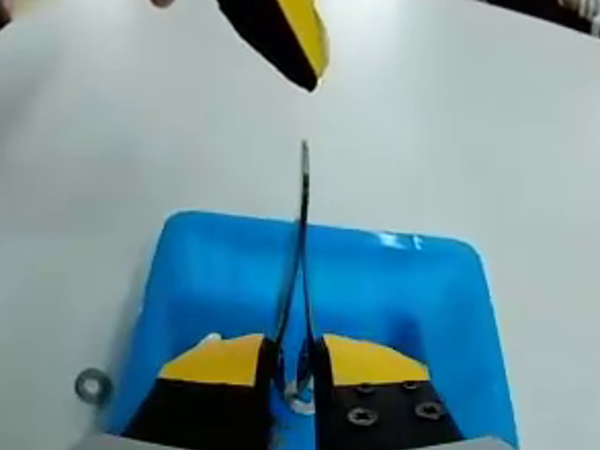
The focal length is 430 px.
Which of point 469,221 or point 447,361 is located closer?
point 447,361

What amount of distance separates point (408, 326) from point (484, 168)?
0.151 metres

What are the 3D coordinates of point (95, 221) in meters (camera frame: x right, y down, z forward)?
(-0.108, 0.002, 0.212)

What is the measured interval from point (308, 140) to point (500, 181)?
0.452 feet

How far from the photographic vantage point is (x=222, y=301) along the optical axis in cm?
18.6

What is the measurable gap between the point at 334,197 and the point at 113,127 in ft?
0.490

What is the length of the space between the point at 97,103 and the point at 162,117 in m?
0.053

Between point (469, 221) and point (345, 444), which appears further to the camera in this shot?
point (469, 221)

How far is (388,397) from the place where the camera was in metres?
0.084

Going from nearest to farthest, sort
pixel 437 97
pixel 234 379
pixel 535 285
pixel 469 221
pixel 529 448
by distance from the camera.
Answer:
pixel 234 379
pixel 529 448
pixel 535 285
pixel 469 221
pixel 437 97

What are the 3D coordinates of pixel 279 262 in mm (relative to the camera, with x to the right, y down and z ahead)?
(-8, 15, 171)

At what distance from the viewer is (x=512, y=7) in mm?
1703

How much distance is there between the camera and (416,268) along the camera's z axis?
17.5 cm

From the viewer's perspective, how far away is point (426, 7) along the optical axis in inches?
19.30

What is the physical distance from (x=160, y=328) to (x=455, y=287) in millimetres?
113

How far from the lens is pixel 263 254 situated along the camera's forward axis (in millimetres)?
169

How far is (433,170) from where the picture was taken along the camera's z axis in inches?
10.89

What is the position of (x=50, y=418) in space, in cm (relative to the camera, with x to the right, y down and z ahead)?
(-9.9, 8.4, 14.4)

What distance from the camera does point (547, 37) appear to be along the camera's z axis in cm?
50.6

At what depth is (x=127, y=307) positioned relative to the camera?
18.5cm

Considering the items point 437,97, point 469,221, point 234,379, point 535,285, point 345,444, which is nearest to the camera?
point 345,444

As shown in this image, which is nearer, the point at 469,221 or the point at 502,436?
the point at 502,436

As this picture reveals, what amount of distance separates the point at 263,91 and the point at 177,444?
0.280 meters
